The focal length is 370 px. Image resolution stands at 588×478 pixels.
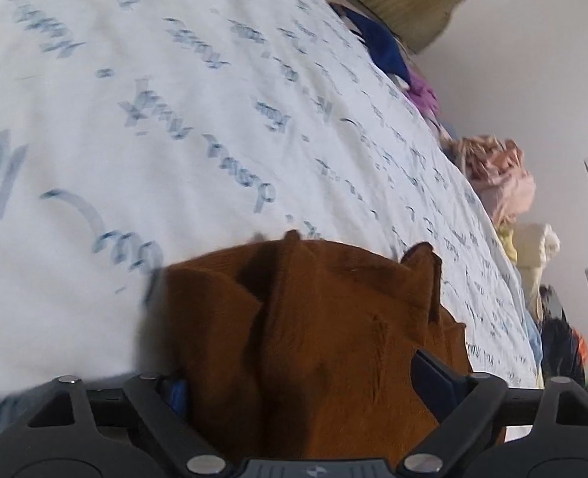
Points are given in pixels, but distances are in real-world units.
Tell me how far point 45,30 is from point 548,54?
2.45m

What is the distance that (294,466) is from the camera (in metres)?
0.06

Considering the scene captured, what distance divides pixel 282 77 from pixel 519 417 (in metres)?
0.25

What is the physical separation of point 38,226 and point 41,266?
13 mm

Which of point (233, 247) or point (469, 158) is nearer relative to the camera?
point (233, 247)

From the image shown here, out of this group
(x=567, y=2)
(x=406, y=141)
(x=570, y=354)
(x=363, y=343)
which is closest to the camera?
(x=363, y=343)

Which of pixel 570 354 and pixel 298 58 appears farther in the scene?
pixel 570 354

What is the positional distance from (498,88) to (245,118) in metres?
2.23

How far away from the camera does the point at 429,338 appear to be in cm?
28.2

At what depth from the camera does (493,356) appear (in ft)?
1.49

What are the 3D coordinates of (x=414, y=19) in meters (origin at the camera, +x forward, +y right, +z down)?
(1.505, 0.567, -1.085)

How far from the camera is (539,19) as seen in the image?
158.6 cm

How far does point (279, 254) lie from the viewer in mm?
161

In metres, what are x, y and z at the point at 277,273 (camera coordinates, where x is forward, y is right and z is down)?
(0.150, -0.007, 0.014)

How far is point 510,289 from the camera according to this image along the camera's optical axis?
68.9cm

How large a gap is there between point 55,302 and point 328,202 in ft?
0.60

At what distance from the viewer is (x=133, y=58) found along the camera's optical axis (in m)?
0.14

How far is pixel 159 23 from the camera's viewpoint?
0.16 metres

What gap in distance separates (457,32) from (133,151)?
93.83 inches

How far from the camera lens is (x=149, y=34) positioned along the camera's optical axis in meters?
0.15

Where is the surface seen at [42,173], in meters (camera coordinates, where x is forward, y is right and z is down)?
(0.098, -0.081, -0.023)

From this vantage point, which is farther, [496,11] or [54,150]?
[496,11]

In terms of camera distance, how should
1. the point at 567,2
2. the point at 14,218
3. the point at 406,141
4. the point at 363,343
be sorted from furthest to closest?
the point at 567,2 → the point at 406,141 → the point at 363,343 → the point at 14,218
